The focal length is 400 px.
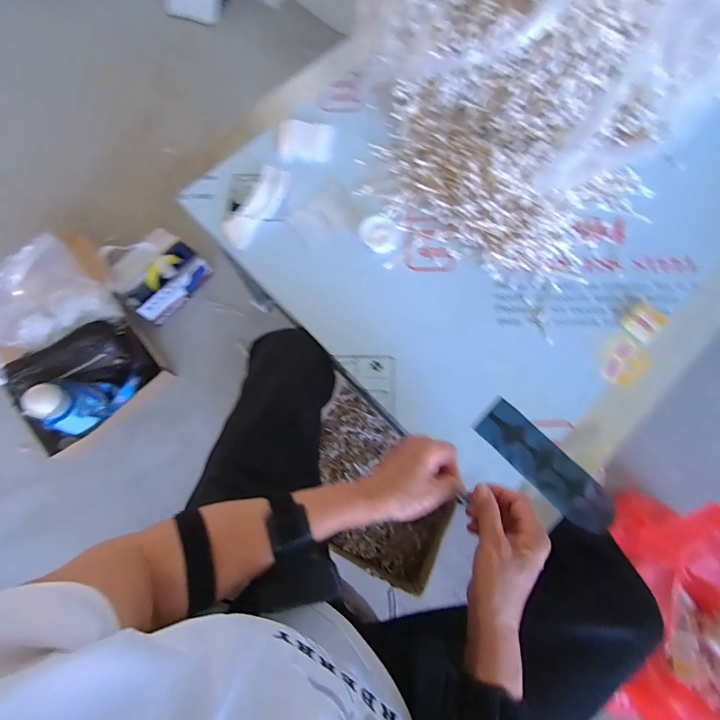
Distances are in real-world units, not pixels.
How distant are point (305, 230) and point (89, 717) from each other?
57.9 cm

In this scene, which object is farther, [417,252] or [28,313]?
[28,313]

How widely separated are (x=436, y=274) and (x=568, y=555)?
441 millimetres

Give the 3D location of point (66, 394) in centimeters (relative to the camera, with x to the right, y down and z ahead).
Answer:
(-62.3, 7.4, 85.4)

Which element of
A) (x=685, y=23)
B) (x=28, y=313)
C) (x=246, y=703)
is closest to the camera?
(x=246, y=703)

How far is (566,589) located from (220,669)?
1.692ft

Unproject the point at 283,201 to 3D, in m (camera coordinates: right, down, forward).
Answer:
(-0.118, -0.245, 0.623)

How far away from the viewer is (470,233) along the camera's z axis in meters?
0.588

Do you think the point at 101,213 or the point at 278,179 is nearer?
the point at 278,179

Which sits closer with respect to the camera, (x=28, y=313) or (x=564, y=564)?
(x=564, y=564)

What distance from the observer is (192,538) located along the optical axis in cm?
35.1

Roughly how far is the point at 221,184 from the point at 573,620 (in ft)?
2.611

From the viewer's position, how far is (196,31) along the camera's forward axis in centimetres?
137.8

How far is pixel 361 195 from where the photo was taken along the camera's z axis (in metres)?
0.636

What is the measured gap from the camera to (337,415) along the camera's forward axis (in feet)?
3.168

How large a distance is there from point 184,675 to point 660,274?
708mm

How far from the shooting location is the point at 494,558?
1.142 ft

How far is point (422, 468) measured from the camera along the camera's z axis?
0.385m

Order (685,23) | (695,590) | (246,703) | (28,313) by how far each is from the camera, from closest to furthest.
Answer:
(246,703) < (685,23) < (695,590) < (28,313)

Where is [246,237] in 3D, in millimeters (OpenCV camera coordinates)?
(-173, -186, 611)

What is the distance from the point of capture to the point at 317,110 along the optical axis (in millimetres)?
676

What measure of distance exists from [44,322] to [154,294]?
0.242m

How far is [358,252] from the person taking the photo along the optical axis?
616mm
